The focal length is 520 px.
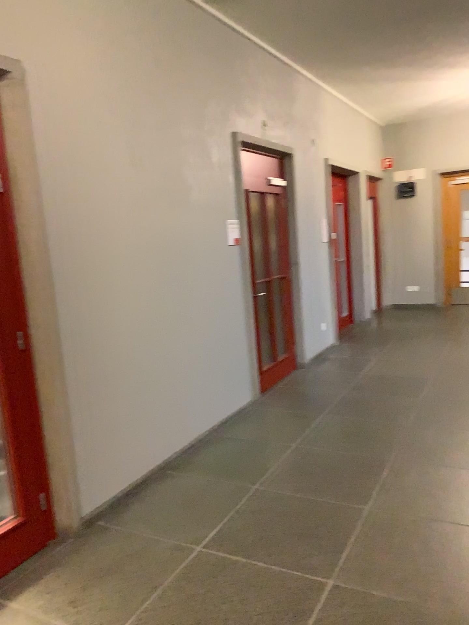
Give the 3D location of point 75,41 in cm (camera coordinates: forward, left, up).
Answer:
(292, 89, 149)

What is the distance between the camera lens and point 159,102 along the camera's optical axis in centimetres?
364

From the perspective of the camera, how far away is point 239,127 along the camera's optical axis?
4762mm

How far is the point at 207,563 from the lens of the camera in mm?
2459

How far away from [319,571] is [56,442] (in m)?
1.47

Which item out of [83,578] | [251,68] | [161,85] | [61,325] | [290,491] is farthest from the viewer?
[251,68]

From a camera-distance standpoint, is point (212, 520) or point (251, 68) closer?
point (212, 520)

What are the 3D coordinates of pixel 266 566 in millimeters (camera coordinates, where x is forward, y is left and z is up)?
(2408, -152, -1211)

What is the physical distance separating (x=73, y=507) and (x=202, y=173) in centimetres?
264

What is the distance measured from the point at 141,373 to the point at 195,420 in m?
0.80

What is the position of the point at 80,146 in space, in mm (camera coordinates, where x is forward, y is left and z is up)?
(2957, 871, 908)

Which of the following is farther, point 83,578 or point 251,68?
point 251,68

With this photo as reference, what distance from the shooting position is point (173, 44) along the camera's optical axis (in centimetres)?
381

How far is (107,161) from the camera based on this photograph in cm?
316

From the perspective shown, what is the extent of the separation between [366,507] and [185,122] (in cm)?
296

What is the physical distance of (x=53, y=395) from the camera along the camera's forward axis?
8.89ft

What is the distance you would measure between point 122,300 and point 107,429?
2.63 feet

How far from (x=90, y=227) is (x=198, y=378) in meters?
1.59

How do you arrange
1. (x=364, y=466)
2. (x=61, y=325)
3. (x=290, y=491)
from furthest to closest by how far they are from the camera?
(x=364, y=466) > (x=290, y=491) > (x=61, y=325)

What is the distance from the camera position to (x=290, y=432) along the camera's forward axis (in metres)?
4.04

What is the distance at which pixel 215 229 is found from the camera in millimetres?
4391

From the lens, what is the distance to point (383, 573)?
7.59 ft
